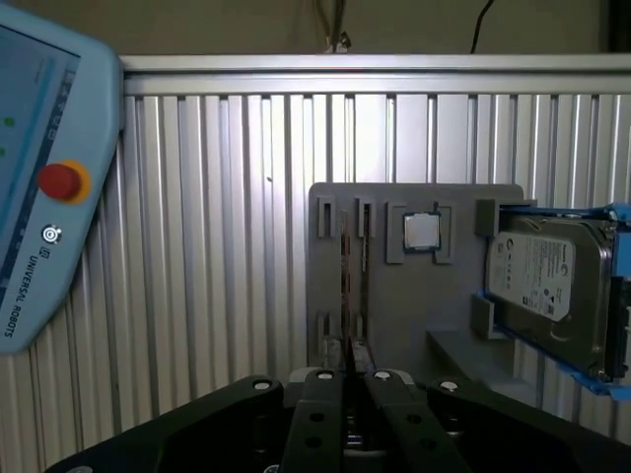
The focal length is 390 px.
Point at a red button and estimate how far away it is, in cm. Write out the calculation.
Pixel: (57, 179)
Edges: (59, 164), (59, 199)
Span in the image = 199 - 164 = 35 px
Real span ≈ 2.9 cm
Distance from the camera = focal length * real span / span in the image = 390 * 2.9 / 35 = 32.3 cm
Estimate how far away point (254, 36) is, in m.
1.068
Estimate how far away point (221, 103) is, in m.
0.367
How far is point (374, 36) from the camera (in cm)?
105.8
